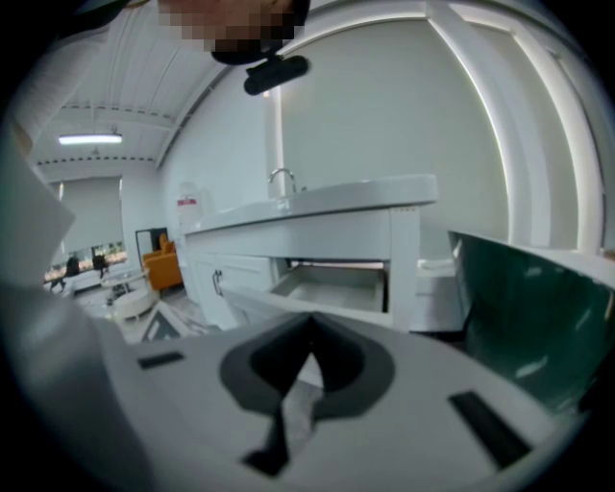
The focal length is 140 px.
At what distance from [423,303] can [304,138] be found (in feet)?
4.206

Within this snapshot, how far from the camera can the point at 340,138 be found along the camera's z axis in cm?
82.4

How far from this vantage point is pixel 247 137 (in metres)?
0.962

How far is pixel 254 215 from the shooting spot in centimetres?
34.6

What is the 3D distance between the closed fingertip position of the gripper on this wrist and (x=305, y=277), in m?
0.349

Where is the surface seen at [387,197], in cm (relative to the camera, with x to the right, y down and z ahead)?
(13.0, -7.5, 22.0)

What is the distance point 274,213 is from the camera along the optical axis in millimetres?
320

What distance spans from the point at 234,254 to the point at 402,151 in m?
0.991

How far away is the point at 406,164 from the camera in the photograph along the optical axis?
0.683 metres

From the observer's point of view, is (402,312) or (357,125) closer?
(402,312)

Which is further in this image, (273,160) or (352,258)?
(273,160)

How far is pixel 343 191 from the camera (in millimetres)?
251

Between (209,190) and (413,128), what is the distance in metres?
1.838

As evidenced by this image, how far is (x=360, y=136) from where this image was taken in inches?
30.14

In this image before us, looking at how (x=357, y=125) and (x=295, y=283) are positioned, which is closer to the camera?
(x=295, y=283)

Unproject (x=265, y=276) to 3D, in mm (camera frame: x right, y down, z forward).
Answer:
(-123, 94, 390)

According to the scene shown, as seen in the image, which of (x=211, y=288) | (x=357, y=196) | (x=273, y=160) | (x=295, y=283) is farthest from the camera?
(x=273, y=160)

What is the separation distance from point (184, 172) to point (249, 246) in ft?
7.946

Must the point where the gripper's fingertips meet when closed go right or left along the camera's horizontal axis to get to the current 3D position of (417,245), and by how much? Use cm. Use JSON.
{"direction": "right", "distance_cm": 19.1}

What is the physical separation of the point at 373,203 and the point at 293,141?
1.050m

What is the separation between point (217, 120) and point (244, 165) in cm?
87.7

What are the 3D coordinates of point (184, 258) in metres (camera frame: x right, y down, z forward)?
(-1.291, 0.160, 1.215)

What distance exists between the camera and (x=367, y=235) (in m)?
0.252

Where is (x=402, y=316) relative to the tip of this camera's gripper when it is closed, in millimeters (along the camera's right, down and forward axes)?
(192, 96, 137)

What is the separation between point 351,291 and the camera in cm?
36.4

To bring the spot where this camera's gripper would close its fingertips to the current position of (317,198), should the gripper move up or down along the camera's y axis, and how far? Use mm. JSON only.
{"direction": "up", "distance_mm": 138}

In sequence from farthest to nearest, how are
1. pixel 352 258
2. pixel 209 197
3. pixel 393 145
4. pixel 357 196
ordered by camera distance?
pixel 209 197
pixel 393 145
pixel 352 258
pixel 357 196
